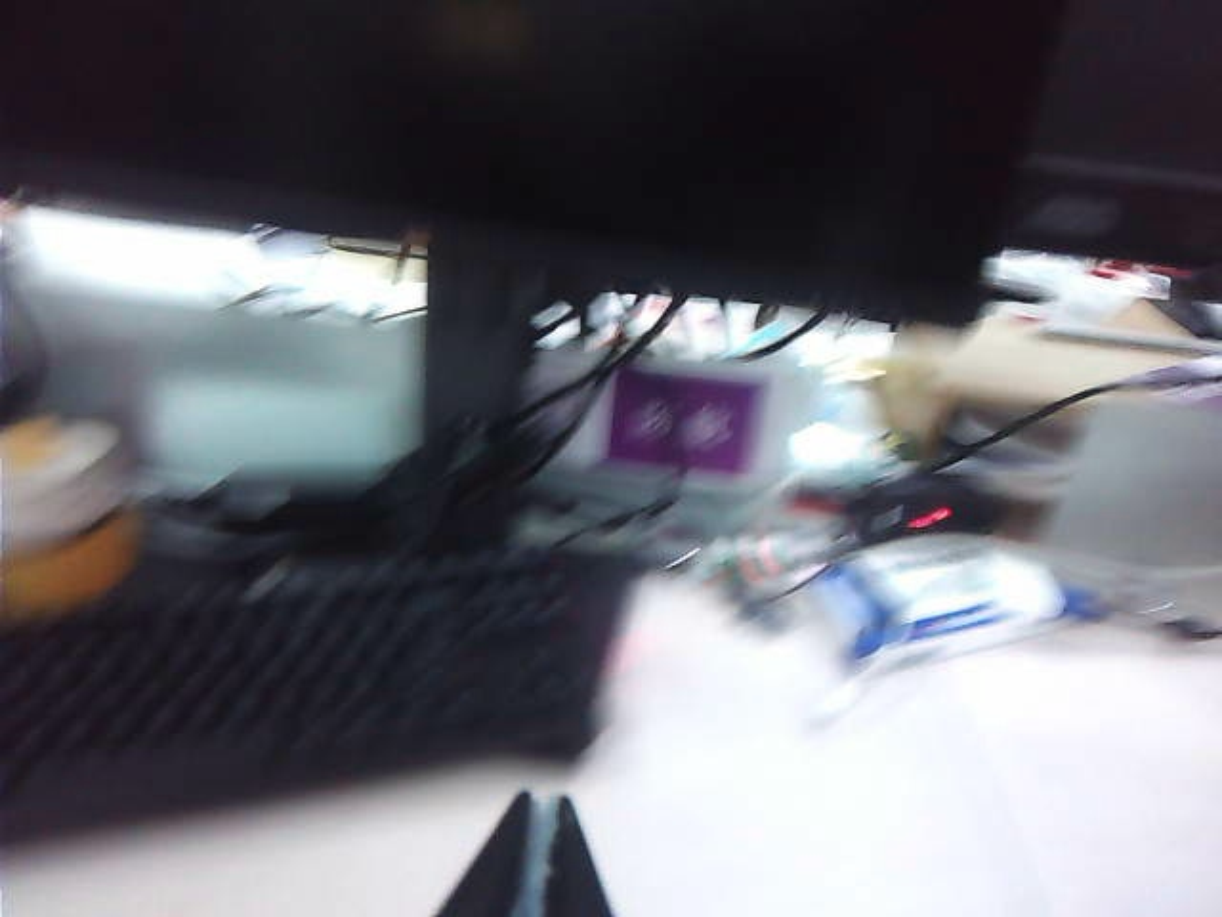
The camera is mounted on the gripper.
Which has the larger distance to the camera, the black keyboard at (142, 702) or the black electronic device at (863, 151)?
the black keyboard
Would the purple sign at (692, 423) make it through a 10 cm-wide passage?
yes
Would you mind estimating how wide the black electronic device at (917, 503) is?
4.7 cm
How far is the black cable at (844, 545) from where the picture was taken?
67.3 cm
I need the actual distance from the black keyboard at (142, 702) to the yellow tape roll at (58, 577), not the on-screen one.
10.4 cm
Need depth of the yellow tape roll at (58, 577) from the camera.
48.5 cm
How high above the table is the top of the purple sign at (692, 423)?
14.4 cm
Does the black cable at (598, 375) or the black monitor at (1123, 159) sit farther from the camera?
the black monitor
